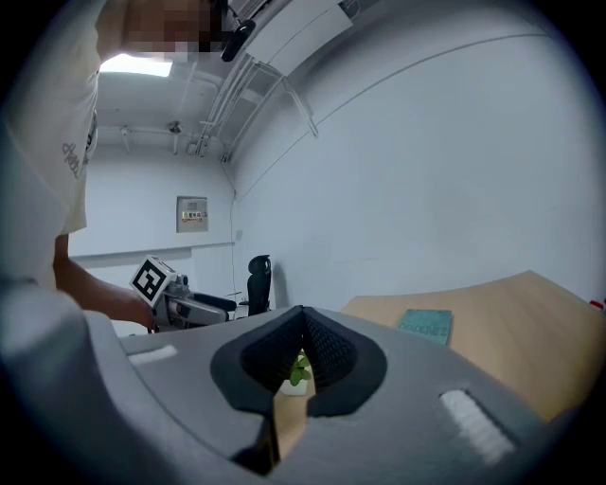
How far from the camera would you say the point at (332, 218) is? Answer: 983mm from the camera.
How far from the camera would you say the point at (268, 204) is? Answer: 1515mm from the camera.
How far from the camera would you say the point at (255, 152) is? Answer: 1675mm from the camera.
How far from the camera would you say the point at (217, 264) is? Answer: 1866mm from the camera.
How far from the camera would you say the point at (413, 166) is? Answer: 603mm from the camera.
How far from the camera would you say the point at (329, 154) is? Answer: 957mm from the camera.
